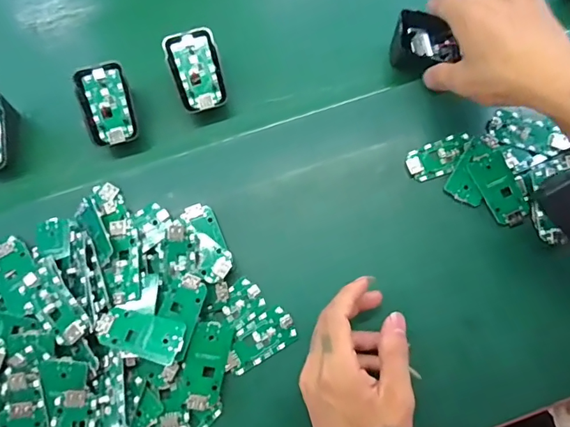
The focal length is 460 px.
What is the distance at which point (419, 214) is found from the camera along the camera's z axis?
15.22 inches

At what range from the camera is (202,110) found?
0.411 m

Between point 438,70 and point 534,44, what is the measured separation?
0.271ft

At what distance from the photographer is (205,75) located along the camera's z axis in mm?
414

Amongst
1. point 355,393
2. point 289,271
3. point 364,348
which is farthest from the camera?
point 289,271

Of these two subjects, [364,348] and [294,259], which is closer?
[364,348]

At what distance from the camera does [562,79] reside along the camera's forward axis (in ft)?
0.951

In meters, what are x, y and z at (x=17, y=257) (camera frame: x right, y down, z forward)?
(-0.214, 0.036, 0.381)

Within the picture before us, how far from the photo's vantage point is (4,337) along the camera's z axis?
0.357m

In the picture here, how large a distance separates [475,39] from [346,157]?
0.138 m

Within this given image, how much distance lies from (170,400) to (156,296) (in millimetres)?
80

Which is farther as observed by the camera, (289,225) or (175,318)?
(289,225)

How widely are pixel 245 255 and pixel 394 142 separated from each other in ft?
0.541

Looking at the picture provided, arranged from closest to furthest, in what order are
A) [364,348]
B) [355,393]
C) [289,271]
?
1. [355,393]
2. [364,348]
3. [289,271]

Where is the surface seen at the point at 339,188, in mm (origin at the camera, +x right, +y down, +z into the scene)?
(48, -21, 399)

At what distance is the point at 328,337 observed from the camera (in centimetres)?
30.3

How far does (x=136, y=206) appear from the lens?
1.288 ft

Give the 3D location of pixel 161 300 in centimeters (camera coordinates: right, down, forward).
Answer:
(-9.6, 6.8, 36.5)

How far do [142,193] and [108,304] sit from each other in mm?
97

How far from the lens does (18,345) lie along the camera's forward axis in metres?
0.355

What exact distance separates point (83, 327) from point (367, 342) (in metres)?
0.215

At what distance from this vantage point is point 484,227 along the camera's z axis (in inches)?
15.04
